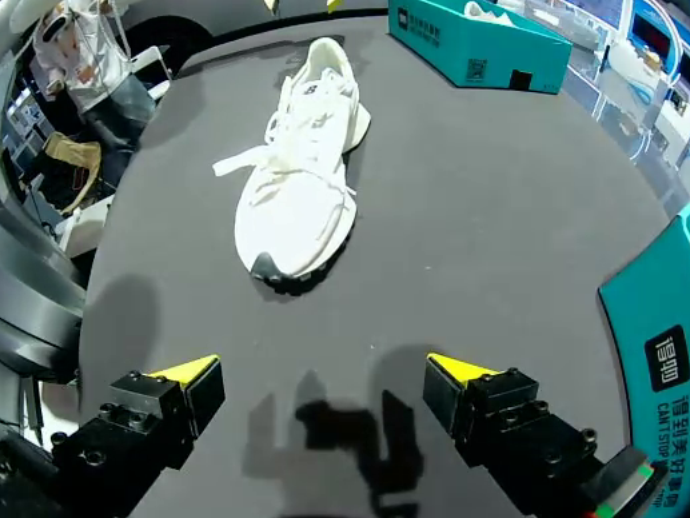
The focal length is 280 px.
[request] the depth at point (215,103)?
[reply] 0.448m
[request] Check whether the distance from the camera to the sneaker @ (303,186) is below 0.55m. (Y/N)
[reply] Y
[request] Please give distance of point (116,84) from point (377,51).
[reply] 1.243m
